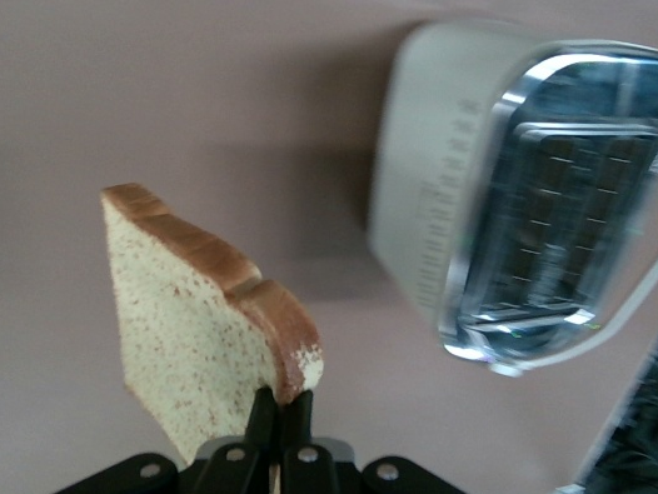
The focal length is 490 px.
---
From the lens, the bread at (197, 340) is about 17.6 cm away.
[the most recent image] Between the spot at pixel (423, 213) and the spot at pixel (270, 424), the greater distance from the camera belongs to the spot at pixel (423, 213).
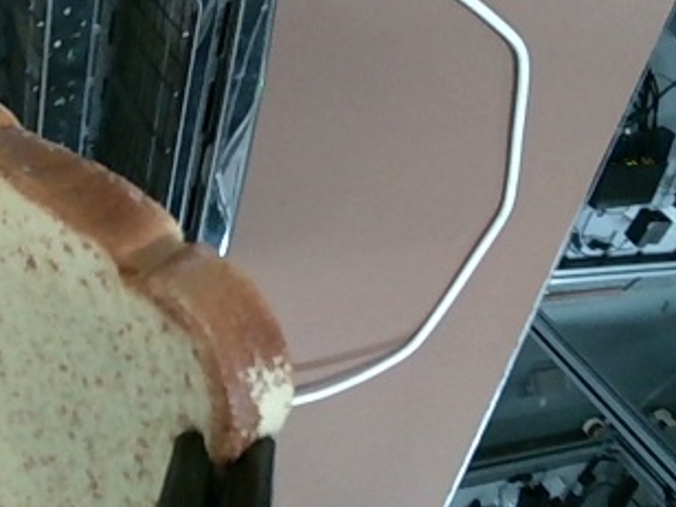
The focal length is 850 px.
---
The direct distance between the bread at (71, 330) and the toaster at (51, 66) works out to 13.8 cm.
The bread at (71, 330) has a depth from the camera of 17.2 cm.
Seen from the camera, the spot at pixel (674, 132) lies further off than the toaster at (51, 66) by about 146.1 cm.
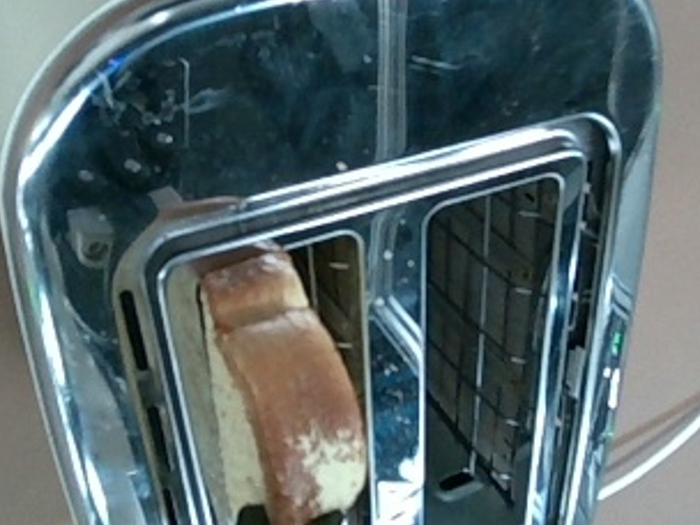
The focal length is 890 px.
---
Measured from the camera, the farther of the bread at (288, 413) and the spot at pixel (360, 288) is the spot at pixel (360, 288).
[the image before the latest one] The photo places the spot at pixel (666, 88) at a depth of 165.4 cm.
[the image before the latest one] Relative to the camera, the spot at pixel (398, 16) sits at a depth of 53.9 cm.
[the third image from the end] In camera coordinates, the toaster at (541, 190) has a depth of 33.7 cm.
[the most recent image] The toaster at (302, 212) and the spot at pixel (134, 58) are 4.6 cm apart.
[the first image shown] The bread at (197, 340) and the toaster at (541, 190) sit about 26.4 cm from each other.
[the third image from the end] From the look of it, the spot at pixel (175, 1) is 36.5 cm from the camera.
